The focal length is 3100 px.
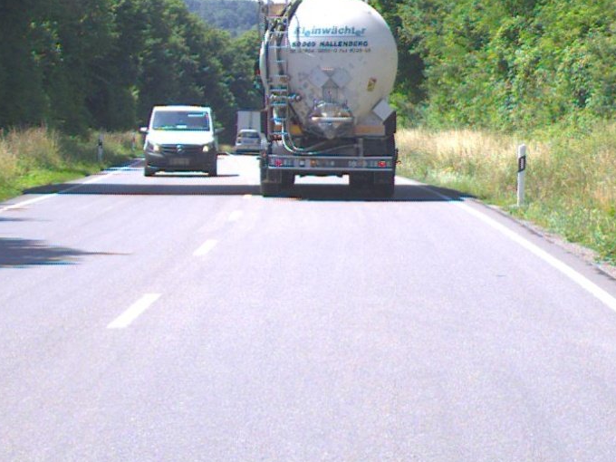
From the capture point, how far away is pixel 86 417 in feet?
51.0

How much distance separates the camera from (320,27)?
55.4 meters

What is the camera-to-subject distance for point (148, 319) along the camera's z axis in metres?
22.6

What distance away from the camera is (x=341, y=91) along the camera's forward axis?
55.3m

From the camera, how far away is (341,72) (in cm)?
5521

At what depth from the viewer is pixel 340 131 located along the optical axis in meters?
58.1

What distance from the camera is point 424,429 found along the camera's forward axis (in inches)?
588

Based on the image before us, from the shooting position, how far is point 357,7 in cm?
5537

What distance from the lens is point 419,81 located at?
184 ft
